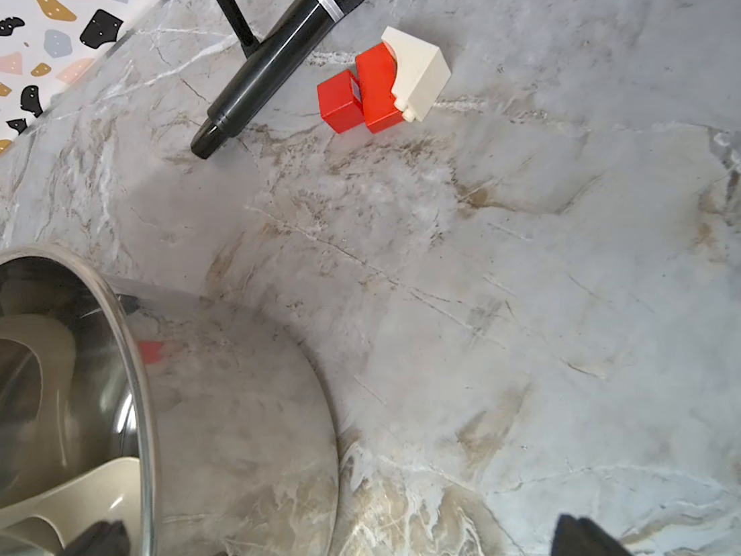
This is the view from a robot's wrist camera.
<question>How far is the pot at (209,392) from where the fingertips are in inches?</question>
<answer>5.5 in</answer>
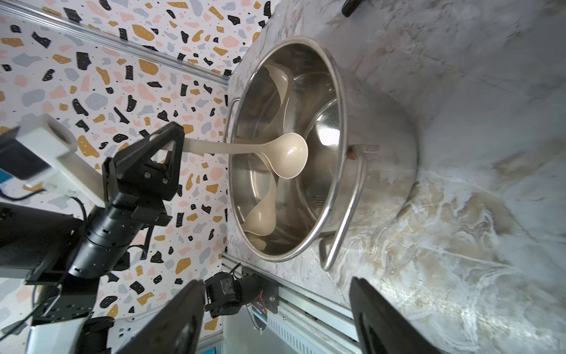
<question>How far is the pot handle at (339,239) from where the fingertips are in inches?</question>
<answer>2.6 in</answer>
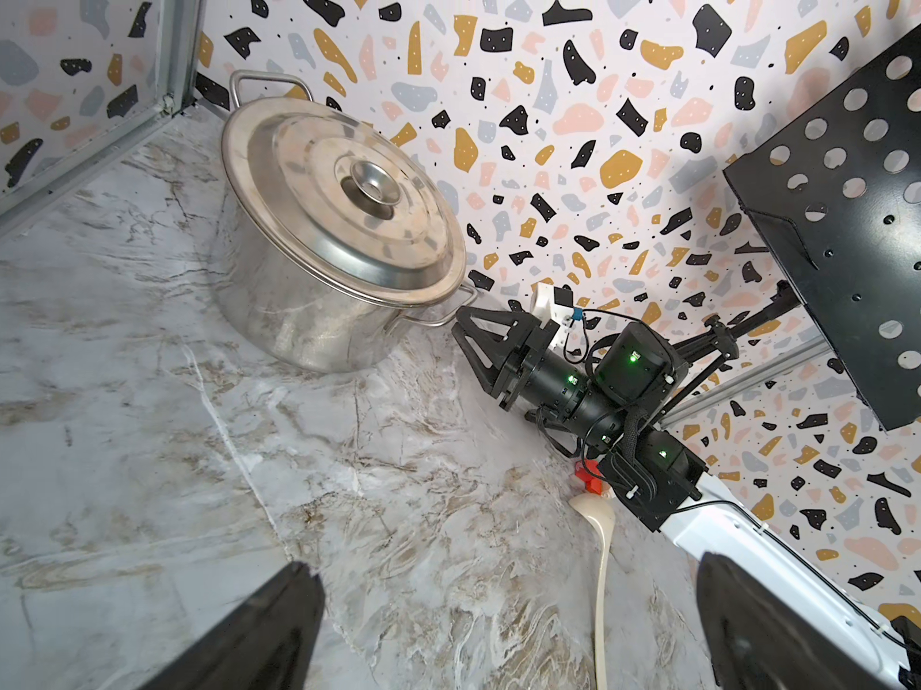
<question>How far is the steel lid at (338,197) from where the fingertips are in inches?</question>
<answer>15.4 in</answer>
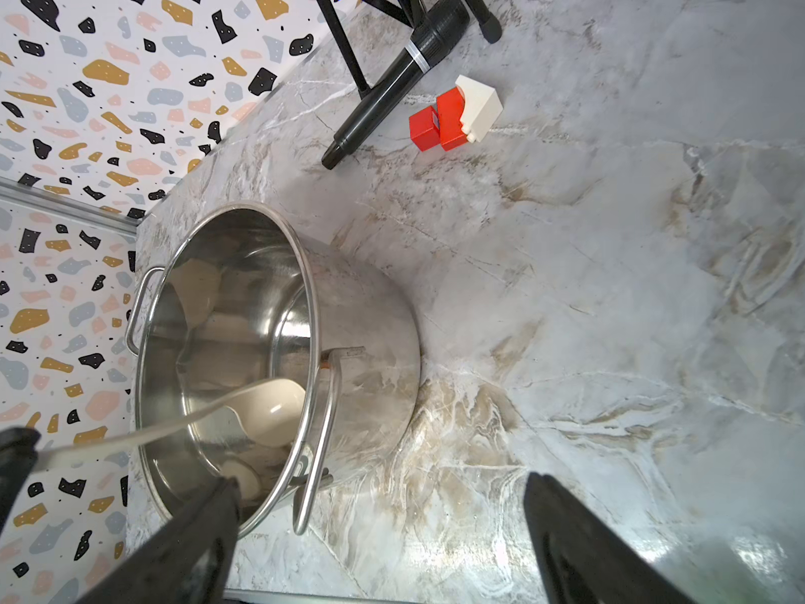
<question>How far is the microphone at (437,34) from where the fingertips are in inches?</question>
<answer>17.0 in</answer>
